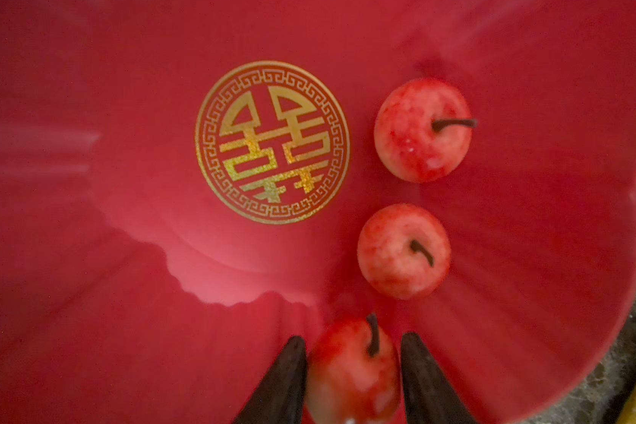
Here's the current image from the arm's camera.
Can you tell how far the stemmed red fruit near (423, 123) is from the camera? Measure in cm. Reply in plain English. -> The estimated depth of the stemmed red fruit near (423, 123) from the camera is 8.5 cm.
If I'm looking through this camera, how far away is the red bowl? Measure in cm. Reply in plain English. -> The range from the camera to the red bowl is 9.8 cm.
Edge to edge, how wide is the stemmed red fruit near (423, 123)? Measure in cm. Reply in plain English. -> The real-world width of the stemmed red fruit near (423, 123) is close to 3.4 cm.
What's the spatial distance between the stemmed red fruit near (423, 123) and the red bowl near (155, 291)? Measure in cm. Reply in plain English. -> The estimated distance from the red bowl near (155, 291) to the stemmed red fruit near (423, 123) is 11.5 cm.
